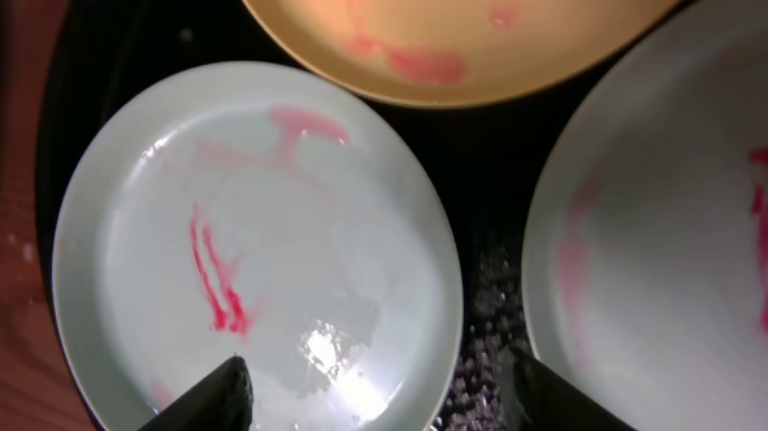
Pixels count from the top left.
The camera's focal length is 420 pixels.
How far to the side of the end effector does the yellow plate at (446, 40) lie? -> Right 3.0 cm.
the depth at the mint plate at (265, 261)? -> ~18.6 cm.
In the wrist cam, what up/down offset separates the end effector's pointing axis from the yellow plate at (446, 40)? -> Up 7.1 cm.
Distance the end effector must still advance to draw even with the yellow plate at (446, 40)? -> ~10.1 cm.
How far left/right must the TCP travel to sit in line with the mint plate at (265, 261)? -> Left 4.4 cm.
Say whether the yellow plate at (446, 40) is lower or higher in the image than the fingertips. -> Higher.
